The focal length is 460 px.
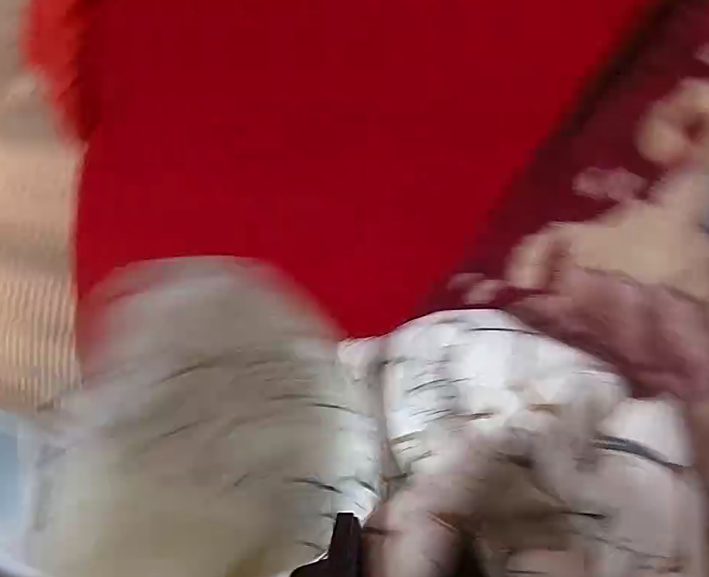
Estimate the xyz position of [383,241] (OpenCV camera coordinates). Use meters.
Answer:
(0.023, -0.039, 0.388)

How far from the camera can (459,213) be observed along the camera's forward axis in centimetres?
34.4

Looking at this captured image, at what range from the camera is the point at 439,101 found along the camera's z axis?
0.316 meters

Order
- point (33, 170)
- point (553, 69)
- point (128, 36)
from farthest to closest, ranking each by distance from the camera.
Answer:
point (33, 170), point (128, 36), point (553, 69)

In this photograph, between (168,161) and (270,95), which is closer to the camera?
(270,95)

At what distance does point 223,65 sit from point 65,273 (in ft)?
2.428

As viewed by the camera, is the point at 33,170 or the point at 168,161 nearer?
the point at 168,161

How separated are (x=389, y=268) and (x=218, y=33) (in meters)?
0.272

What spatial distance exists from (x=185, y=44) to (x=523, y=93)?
310 mm

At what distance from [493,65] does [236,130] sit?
23.8 centimetres

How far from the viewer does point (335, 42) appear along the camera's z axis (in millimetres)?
330

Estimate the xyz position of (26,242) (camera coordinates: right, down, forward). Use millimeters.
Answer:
(-701, -144, 825)

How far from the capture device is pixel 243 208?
0.453 metres

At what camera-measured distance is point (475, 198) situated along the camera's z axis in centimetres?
33.4

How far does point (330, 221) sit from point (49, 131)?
0.645 m

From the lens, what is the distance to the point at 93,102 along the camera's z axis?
478mm

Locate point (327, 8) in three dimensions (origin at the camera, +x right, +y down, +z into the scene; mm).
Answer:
(-24, -224, 320)

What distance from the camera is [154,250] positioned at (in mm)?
554

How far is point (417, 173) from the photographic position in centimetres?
34.9

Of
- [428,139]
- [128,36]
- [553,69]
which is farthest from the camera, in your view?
[128,36]

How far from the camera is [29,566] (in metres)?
0.922

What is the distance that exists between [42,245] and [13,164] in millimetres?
204

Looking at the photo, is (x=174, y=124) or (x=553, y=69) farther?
(x=174, y=124)
